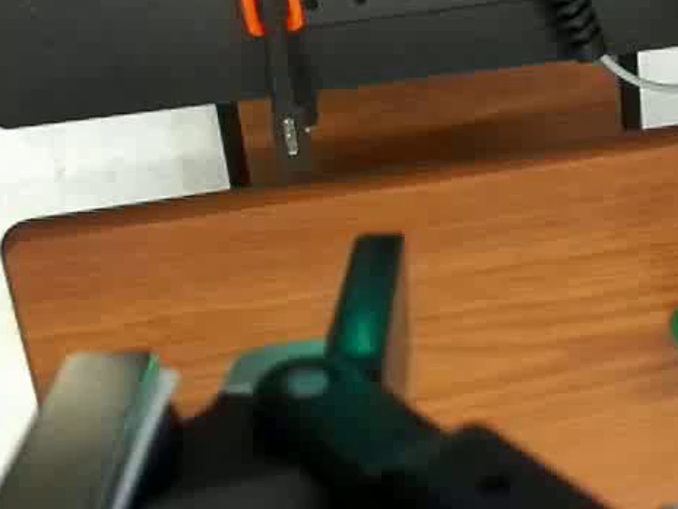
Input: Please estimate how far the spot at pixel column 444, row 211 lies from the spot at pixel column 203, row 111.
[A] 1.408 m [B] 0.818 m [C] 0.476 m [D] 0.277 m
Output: [B] 0.818 m
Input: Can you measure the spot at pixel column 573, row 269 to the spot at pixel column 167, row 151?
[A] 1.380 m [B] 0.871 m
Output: [B] 0.871 m
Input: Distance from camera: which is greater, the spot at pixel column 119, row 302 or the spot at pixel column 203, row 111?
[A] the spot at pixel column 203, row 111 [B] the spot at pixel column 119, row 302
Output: [A] the spot at pixel column 203, row 111
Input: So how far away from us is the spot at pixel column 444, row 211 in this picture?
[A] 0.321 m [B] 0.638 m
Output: [B] 0.638 m
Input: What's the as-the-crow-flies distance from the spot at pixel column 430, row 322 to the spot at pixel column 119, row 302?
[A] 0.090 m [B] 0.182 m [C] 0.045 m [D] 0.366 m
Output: [B] 0.182 m
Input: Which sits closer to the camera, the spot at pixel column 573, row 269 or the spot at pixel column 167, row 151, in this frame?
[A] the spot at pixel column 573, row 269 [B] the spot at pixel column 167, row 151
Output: [A] the spot at pixel column 573, row 269
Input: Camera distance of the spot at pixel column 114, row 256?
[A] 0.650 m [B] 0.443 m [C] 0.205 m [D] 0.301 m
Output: [A] 0.650 m
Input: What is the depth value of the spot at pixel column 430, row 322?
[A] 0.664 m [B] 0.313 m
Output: [A] 0.664 m
